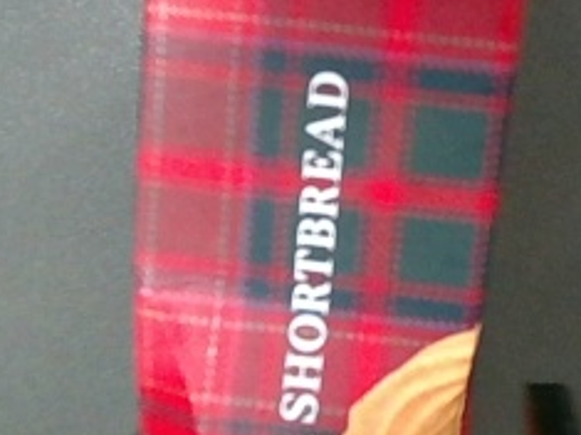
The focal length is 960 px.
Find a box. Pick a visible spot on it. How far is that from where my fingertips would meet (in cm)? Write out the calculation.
Where the fingertips would meet: pixel (358, 419), depth ≈ 16.3 cm
Box: pixel (332, 30), depth ≈ 10.5 cm
Ahead = object depth − fingertip depth = 10.5 − 16.3 = -5.8 cm
Right of the fingertips ≈ 0.2 cm
Down from the fingertips ≈ -6.1 cm
Total distance = √(ahead² + right² + down²) = √((-5.8)² + 0.2² + (-6.1)²) = 8.4 cm
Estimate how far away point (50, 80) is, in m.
0.21
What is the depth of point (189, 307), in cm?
11.2
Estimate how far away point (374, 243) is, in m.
0.11
